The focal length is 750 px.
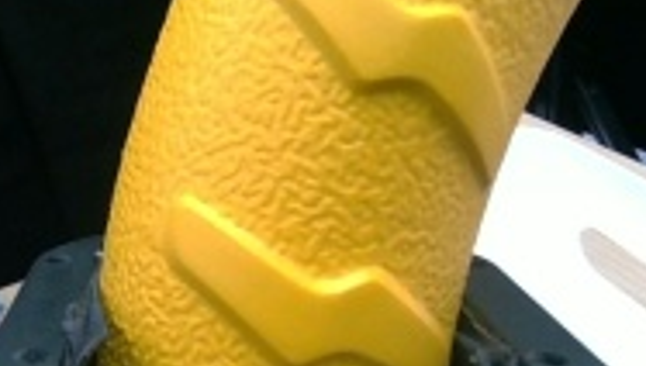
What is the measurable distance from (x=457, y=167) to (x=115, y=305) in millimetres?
38

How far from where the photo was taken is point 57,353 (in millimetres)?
70

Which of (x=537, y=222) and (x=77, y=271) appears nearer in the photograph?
(x=77, y=271)

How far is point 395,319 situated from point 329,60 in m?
0.026

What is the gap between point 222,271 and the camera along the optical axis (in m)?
0.073

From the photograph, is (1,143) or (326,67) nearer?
(326,67)

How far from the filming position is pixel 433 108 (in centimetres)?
7.5

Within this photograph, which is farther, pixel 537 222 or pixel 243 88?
pixel 537 222

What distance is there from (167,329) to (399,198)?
0.087 feet

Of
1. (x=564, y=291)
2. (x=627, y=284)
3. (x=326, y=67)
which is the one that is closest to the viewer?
(x=326, y=67)

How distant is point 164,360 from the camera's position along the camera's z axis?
2.95 inches

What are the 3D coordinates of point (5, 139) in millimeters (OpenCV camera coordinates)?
(-558, -80, 1263)

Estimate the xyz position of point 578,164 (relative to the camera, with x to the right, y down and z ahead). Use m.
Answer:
(0.120, -0.008, 0.387)

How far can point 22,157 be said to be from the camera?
1.289 m

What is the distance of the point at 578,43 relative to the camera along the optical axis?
5.069 feet

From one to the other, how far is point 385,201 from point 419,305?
0.012 m

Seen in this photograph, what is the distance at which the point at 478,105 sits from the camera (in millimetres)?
77

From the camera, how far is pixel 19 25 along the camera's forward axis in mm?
1210

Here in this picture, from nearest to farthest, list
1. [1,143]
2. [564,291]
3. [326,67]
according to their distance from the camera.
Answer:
[326,67] → [564,291] → [1,143]

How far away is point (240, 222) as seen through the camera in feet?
0.238

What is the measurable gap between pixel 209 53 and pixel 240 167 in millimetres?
12

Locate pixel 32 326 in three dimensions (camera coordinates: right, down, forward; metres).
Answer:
(-0.031, 0.015, 0.076)

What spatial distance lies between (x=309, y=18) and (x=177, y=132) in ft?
0.055
